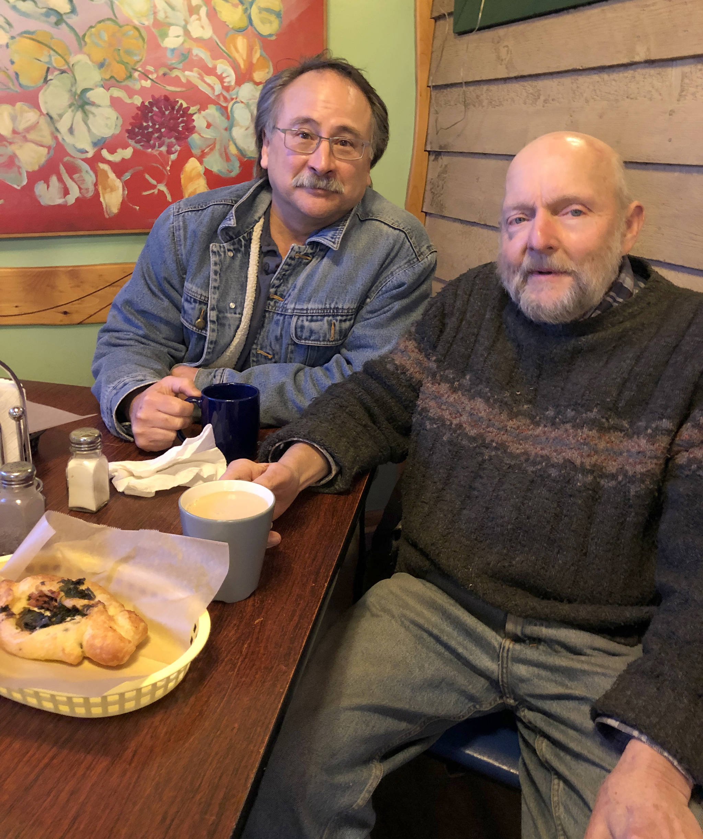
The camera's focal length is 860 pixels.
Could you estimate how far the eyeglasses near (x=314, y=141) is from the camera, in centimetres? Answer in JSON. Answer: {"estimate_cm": 126.0}
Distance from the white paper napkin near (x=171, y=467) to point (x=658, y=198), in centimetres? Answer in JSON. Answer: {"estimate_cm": 74.4}
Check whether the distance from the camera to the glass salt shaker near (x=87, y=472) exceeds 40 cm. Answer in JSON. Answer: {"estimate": true}
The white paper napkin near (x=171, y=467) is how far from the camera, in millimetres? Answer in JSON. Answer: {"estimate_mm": 964}
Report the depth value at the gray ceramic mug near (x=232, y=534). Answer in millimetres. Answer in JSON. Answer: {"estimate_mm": 758}
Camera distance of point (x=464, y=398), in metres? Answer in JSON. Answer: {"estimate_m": 1.071}
